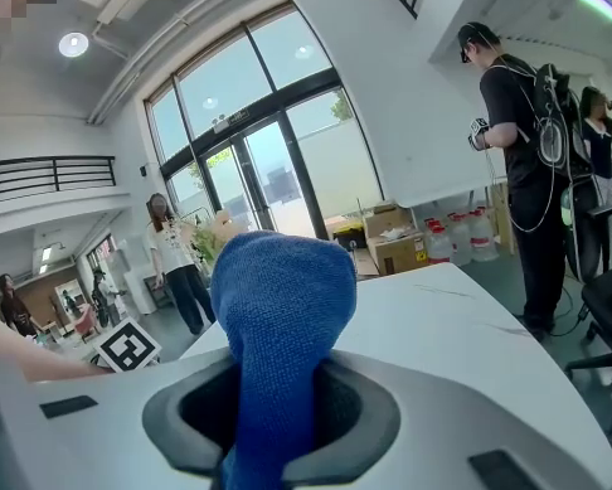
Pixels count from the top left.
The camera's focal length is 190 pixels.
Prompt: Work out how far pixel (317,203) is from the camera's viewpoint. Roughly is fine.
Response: 2.7 metres, roughly.

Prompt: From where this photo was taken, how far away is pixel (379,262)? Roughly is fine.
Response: 1.7 metres, roughly.

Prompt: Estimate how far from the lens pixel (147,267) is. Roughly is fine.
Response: Estimated at 3.1 metres.

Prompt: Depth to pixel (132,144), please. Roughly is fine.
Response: 2.6 metres or so.

